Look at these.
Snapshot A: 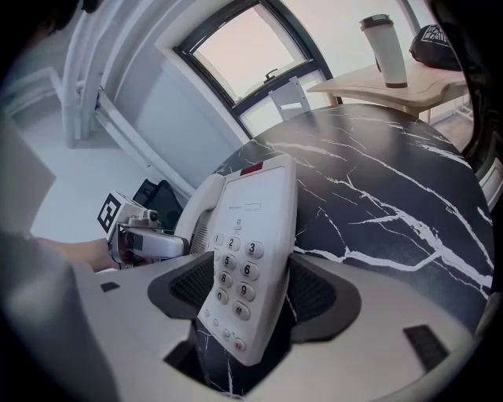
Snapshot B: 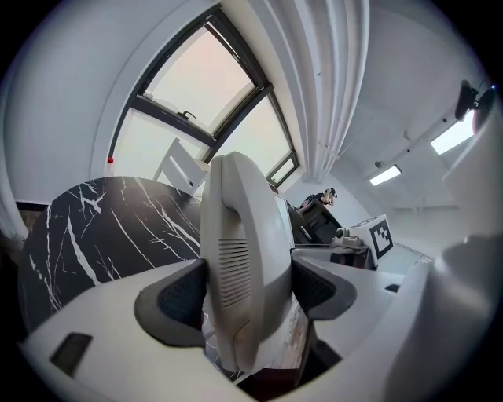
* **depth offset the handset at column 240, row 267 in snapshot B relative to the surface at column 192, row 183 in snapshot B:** -21.5 inches
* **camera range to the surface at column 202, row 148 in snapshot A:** 37.6 inches
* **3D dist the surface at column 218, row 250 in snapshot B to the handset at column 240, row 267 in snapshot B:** 0.8 inches
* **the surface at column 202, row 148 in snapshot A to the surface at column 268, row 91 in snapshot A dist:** 30.8 inches
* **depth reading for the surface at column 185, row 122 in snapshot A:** 32.0 inches
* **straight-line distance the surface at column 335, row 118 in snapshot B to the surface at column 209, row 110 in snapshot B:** 52.9 inches
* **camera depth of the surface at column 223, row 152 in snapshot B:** 56.5 inches
